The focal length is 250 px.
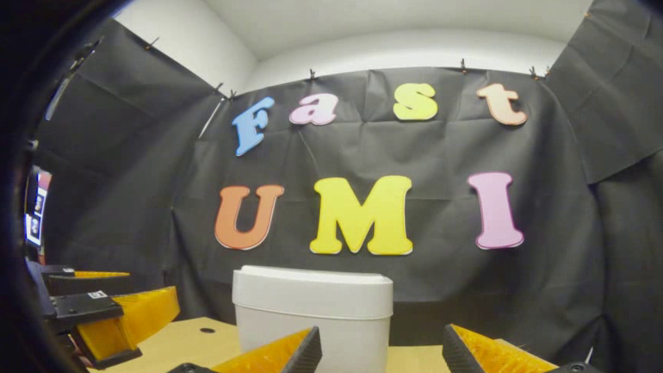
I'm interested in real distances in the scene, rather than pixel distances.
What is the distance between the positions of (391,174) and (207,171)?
0.896 m

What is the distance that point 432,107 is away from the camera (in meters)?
0.933

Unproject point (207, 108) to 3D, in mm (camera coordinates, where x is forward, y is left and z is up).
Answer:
(1335, 798, 567)

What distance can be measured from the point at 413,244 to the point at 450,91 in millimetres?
785

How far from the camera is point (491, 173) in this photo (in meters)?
0.711

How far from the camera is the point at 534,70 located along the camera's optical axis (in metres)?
0.761

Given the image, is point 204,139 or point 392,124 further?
point 204,139

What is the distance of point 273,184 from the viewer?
992 millimetres

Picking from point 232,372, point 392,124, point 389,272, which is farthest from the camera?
point 392,124

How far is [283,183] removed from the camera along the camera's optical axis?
3.213ft

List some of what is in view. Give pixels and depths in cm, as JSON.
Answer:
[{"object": "bin", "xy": [345, 364], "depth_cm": 20.7}]

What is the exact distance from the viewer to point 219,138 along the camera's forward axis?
1.251m

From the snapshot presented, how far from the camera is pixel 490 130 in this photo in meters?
0.777

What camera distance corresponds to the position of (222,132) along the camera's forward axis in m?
1.271

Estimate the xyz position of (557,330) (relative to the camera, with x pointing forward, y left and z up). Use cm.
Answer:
(40.5, -71.9, -51.8)

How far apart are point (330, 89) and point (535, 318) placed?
141.3cm

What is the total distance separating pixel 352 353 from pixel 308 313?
0.235 ft

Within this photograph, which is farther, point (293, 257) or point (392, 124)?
point (392, 124)
